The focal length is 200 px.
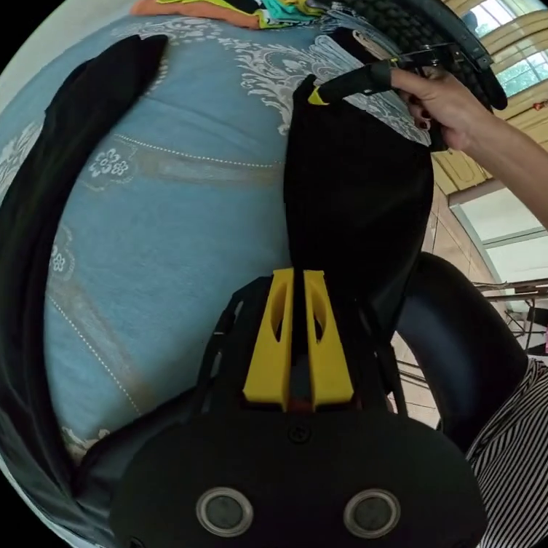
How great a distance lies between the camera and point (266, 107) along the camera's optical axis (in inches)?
7.67

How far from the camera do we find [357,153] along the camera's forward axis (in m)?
0.21

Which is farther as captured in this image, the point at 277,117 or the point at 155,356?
the point at 277,117

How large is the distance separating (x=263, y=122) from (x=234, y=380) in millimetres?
237

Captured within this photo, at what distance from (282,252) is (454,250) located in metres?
1.46

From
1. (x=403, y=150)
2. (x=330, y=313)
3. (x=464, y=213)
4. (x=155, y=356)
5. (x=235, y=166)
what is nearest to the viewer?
(x=330, y=313)

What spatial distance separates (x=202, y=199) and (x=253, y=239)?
56mm

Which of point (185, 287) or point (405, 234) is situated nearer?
point (185, 287)

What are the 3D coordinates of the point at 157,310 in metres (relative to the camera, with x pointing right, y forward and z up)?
(-0.090, 0.143, -0.027)

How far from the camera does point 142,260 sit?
5.73 inches

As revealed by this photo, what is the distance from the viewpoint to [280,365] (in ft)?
0.23

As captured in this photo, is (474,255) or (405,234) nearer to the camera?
(405,234)

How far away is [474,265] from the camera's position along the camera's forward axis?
3.635ft

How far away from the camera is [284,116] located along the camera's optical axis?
0.20m

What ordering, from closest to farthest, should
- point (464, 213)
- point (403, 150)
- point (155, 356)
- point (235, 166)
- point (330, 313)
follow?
point (330, 313)
point (155, 356)
point (235, 166)
point (403, 150)
point (464, 213)

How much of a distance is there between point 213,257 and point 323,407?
0.13 m

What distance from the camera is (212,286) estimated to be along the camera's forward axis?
6.16 inches

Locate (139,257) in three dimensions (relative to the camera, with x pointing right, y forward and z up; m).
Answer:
(-0.108, 0.145, 0.014)

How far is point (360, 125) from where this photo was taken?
222mm

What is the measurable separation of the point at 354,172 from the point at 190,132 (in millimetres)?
179

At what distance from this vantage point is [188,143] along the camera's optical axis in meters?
0.17

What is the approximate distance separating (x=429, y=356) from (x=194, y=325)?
0.945 feet

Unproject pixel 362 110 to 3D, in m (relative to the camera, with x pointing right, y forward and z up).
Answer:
(0.123, 0.231, 0.248)
